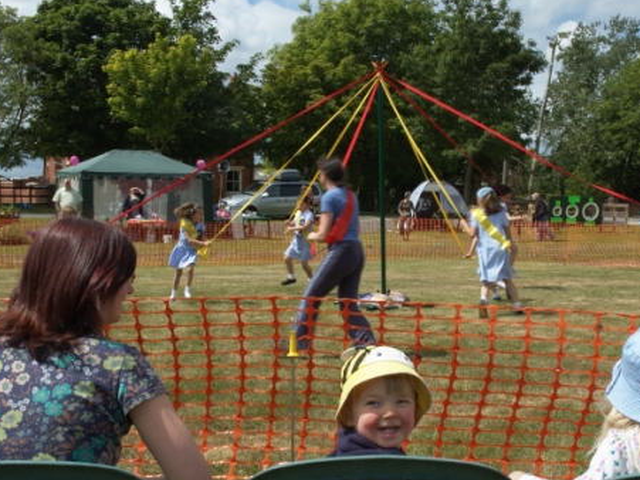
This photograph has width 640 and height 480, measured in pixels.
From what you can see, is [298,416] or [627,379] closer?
[627,379]

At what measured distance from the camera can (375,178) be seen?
4612cm

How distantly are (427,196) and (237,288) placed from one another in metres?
20.0

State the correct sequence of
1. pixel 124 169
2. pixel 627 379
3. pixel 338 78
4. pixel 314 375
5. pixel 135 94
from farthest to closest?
pixel 338 78 → pixel 135 94 → pixel 124 169 → pixel 314 375 → pixel 627 379

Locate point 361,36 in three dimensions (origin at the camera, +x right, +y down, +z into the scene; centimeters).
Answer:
(229, -1125, 4600)

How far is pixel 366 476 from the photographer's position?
1.80 m

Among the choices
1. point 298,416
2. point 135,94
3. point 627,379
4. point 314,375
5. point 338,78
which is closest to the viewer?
point 627,379

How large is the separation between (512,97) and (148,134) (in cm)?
1782

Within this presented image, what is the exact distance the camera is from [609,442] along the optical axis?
2.21m

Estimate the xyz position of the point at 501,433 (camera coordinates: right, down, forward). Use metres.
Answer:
(1.05, 1.12, 4.71)

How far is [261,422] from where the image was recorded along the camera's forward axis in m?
4.99

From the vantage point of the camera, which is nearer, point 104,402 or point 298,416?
point 104,402

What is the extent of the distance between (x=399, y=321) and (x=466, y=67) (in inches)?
1297

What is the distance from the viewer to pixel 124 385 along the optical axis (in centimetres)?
201

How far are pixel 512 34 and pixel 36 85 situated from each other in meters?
22.3

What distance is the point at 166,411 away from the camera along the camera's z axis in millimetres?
2028

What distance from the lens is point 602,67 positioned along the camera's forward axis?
56.9 meters

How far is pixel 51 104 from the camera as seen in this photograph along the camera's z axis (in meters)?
37.8

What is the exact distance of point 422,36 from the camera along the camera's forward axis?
151 ft

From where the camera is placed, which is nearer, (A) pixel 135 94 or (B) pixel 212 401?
(B) pixel 212 401

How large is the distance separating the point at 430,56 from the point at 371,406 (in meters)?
40.8

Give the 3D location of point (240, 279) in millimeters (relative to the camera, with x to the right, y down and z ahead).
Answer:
(-1335, 660, 14054)

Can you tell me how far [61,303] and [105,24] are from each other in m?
39.8
